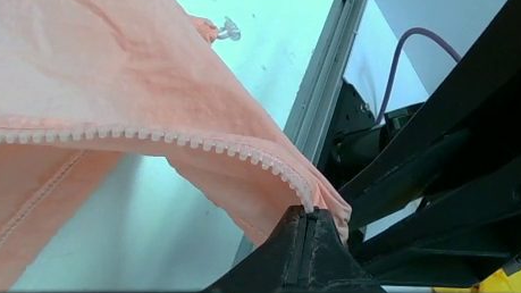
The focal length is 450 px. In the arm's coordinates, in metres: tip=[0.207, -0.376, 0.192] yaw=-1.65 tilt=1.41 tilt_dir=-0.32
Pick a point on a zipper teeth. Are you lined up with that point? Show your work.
Zipper teeth: at (245, 152)
Going straight down, the gripper lands at: (55, 267)
Offset right in the picture ≈ -0.026 m, ignoring height (the point only appears right of the landing spot because of the viewpoint)
Offset up in the picture ≈ 0.015 m
Picture right, in the arm's axes = (cos(yaw), sin(yaw)) = (cos(-1.65), sin(-1.65)) = (-0.079, -0.997)
Picture up, in the arm's axes = (-sin(yaw), cos(yaw)) = (0.997, -0.079)
Move = offset right · picture right + offset up · picture up = -0.026 · (-0.079, -0.997) + 0.015 · (0.997, -0.079) = (0.017, 0.025) m
New position = tip + move = (0.207, -0.376) + (0.017, 0.025) = (0.224, -0.351) m
Distance to move = √(0.017² + 0.025²) = 0.030 m
Lined up (within 0.02 m)? 0.030 ≥ 0.02, so no
